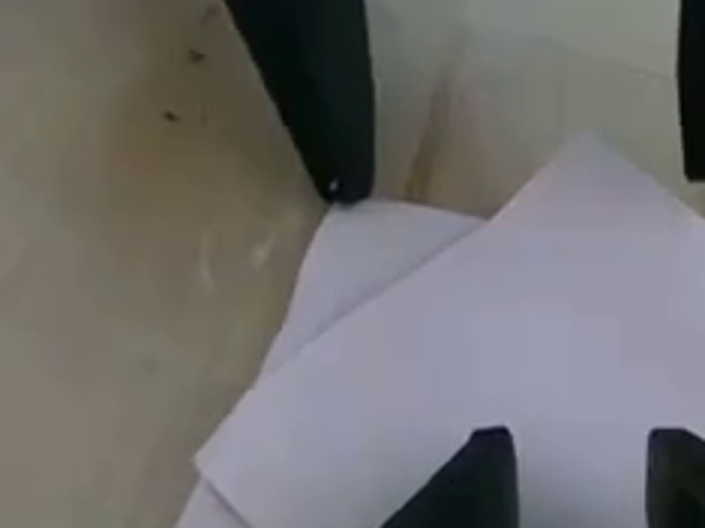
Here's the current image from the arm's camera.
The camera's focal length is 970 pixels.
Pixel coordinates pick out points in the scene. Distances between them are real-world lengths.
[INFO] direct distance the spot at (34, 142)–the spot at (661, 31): 4 in
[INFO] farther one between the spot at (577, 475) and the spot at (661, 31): the spot at (661, 31)
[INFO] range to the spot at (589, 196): 6 in
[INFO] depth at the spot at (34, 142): 6 in
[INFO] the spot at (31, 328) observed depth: 5 in
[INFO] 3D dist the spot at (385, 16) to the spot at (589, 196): 2 in
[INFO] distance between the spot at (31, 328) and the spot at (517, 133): 3 in
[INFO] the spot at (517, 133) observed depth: 6 in
